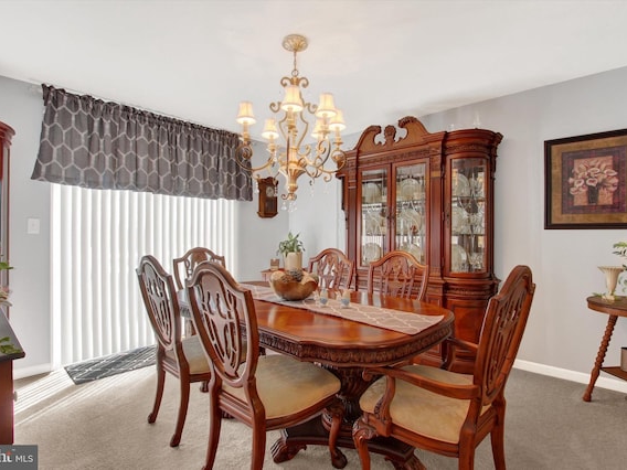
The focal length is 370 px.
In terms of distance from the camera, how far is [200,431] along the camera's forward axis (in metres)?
2.20

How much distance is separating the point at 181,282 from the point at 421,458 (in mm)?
2242

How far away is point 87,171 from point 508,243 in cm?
380

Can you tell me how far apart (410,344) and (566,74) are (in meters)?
2.66

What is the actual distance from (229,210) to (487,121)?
2990 mm

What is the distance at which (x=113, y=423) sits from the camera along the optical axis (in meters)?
2.28

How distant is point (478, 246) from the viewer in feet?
10.7

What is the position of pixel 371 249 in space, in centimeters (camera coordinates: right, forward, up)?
(61, 386, -16)

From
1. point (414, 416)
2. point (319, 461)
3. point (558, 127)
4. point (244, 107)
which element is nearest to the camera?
point (414, 416)

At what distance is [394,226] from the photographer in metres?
3.67

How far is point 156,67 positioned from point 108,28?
52cm

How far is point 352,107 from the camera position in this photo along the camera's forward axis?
11.8ft

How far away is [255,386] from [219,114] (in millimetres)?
3004

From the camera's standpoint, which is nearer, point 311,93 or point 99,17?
point 99,17

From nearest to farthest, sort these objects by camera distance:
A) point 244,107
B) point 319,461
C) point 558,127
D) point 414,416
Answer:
point 414,416 < point 319,461 < point 244,107 < point 558,127

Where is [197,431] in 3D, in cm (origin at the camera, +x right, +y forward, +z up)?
(-70, 220, -118)

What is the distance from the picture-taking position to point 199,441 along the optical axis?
210cm

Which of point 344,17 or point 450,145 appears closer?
point 344,17

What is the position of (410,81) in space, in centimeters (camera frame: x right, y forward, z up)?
(78, 295, 124)

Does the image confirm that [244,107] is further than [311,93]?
No

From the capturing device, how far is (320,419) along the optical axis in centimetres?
207

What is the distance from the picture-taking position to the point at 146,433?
2.18 metres

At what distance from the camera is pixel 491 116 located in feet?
11.0
